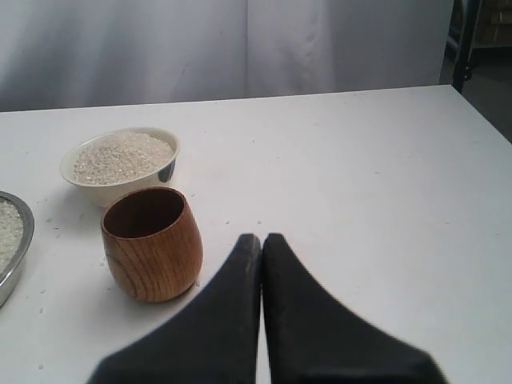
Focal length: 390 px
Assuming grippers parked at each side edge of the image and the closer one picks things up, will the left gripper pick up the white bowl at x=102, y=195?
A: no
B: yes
B
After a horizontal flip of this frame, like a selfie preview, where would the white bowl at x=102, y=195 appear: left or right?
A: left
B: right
B
